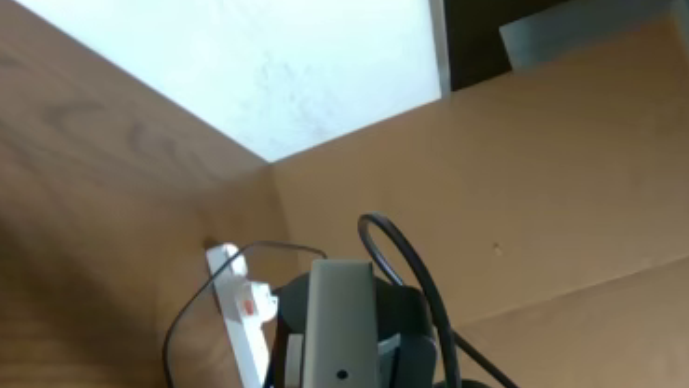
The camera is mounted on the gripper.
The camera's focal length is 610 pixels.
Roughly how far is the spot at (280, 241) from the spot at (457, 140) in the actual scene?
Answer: Approximately 0.369m.
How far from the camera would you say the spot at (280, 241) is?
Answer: Approximately 1.109m.
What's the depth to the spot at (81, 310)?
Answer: Approximately 0.473m.
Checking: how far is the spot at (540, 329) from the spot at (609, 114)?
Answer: Approximately 0.381m.
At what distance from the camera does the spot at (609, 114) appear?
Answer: Approximately 1.033m.
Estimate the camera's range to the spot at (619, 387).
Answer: Approximately 0.962m.
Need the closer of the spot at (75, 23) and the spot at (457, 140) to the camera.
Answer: The spot at (75, 23).
